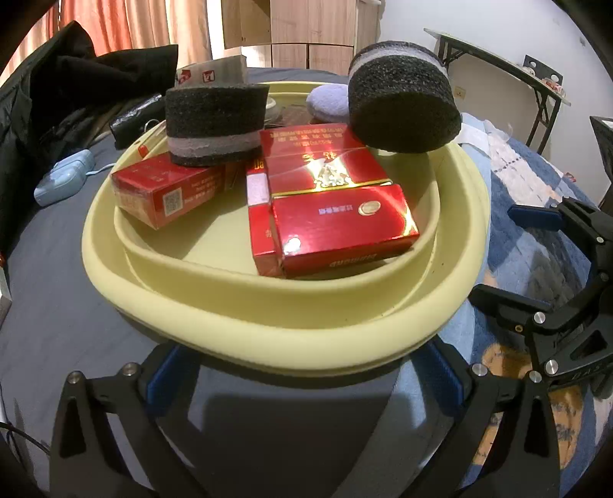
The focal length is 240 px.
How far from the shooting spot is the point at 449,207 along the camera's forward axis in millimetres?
117

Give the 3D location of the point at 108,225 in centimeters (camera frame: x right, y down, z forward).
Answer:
(-12.2, -1.7, 11.1)

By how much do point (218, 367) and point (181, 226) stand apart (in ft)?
0.302

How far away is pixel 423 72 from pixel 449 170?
2.70 inches

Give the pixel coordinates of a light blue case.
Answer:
(65, 176)

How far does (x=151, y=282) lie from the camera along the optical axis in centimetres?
10.4

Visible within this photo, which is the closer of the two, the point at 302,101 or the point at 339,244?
the point at 339,244

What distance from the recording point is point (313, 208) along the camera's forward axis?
89 mm

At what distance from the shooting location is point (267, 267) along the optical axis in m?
0.098

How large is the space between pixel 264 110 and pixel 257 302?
0.109 metres

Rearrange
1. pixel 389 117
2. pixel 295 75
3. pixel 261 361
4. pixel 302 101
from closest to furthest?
pixel 261 361 → pixel 389 117 → pixel 302 101 → pixel 295 75

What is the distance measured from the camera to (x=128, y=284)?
0.078m

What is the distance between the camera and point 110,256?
0.100 meters

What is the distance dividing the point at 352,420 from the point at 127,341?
0.122 meters

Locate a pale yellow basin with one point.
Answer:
(245,318)

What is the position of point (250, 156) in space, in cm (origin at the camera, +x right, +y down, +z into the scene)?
(-3.0, -5.5, 12.6)

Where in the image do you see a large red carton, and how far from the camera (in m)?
(337,215), 0.088 m

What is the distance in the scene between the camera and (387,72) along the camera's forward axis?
0.087 metres

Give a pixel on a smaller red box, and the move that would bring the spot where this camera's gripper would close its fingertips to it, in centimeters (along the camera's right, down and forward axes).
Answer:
(169, 192), offset (-6.9, -6.6, -2.3)

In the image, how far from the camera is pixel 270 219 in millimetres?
98

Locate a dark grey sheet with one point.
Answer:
(58, 307)

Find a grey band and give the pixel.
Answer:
[214, 146]

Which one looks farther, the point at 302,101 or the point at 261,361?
the point at 302,101
